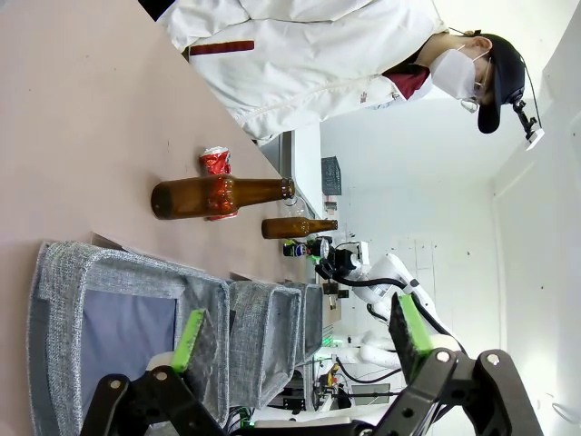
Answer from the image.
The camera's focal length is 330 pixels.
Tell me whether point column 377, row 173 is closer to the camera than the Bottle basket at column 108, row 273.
Nope

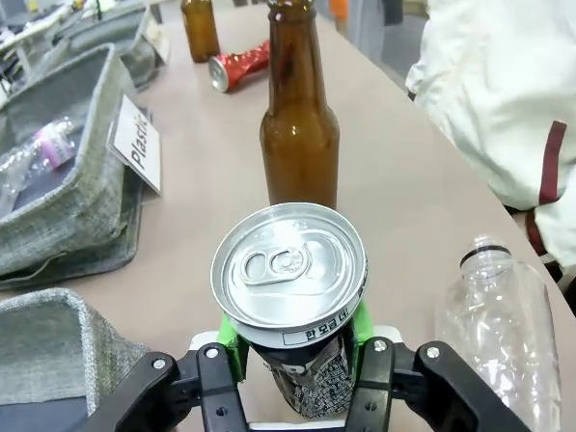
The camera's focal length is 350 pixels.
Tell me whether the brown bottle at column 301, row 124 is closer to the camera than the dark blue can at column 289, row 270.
Nope

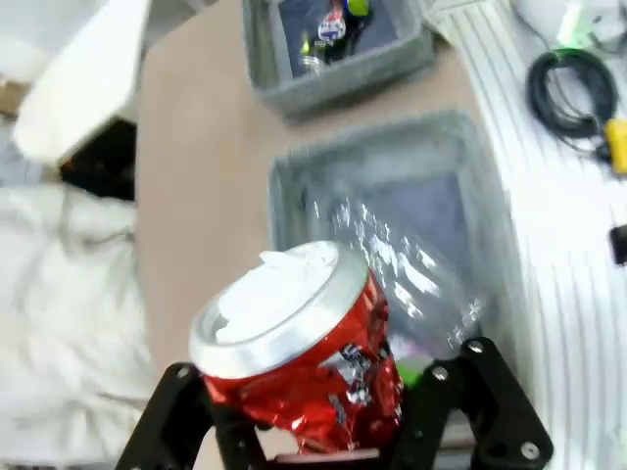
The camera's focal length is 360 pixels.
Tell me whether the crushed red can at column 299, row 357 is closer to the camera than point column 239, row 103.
Yep

